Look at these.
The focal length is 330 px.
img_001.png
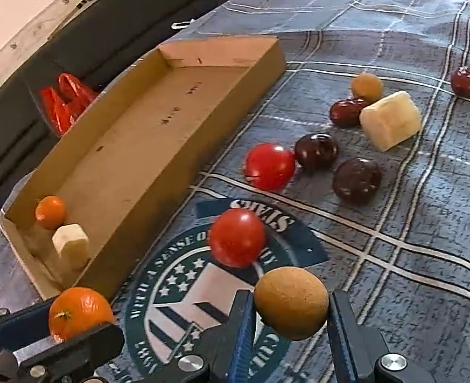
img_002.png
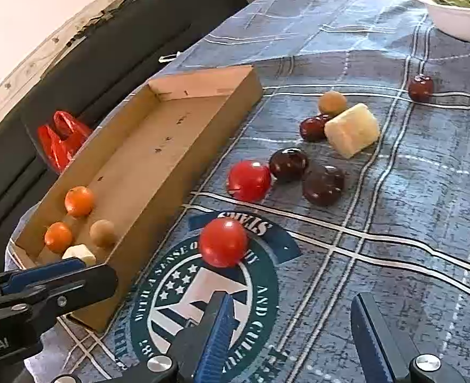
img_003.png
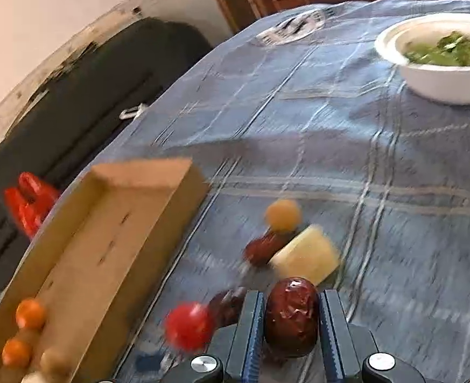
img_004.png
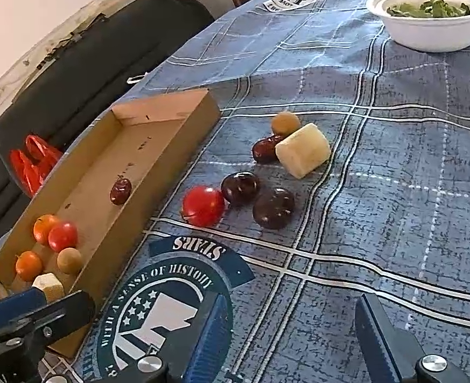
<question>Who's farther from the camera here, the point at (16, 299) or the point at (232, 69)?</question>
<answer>point at (232, 69)</answer>
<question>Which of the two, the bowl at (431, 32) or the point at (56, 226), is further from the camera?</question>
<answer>point at (56, 226)</answer>
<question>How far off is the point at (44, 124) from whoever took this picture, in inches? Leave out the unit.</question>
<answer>44.7</answer>
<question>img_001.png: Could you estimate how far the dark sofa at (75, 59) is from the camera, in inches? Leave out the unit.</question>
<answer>43.1</answer>
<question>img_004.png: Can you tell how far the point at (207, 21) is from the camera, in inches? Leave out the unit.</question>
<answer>53.9</answer>
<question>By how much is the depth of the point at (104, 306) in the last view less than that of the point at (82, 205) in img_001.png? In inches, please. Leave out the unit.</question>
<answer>2.3</answer>
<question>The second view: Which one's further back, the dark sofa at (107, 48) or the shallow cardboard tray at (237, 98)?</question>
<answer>dark sofa</answer>
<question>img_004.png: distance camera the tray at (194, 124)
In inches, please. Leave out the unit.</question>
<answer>13.3</answer>
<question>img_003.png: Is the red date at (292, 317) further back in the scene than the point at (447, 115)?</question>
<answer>no</answer>
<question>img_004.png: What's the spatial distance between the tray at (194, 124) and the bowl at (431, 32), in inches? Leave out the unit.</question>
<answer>10.3</answer>
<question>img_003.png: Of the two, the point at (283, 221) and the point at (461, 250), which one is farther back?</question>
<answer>point at (283, 221)</answer>
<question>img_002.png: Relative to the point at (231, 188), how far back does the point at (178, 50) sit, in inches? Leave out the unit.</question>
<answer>39.4</answer>
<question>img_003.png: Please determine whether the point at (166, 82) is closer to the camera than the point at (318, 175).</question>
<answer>no</answer>
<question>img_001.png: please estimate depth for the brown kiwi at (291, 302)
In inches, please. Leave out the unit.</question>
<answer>4.2</answer>
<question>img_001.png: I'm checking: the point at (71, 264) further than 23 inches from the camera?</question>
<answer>no</answer>
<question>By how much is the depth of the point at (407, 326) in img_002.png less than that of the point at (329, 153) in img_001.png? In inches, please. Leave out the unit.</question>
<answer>2.5</answer>
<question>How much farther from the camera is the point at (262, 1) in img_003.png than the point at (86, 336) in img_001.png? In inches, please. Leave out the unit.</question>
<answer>40.5</answer>
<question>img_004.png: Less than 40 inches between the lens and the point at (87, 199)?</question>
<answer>yes</answer>
